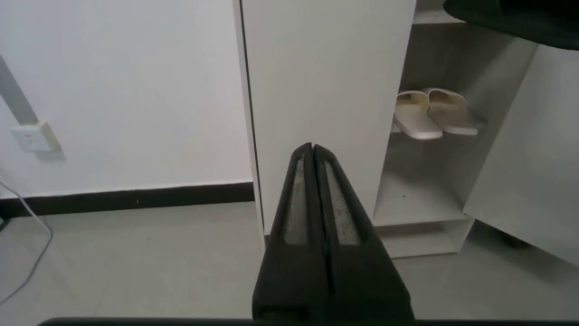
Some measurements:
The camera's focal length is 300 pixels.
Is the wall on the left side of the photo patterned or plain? Plain white
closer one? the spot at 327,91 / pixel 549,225 spot at 327,91
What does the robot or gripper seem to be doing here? Possibly approaching an open shoe cabinet
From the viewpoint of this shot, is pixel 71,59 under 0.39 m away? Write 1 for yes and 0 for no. 0
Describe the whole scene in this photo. A dark gripper points forward from the bottom of the view toward a white cabinet standing on a pale floor. The cabinet's right side is open, showing a pair of light-coloured slippers on a shelf. To the left is a white wall with a dark baseboard, a wall socket and a cable near the floor.
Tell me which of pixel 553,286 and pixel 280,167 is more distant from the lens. pixel 553,286
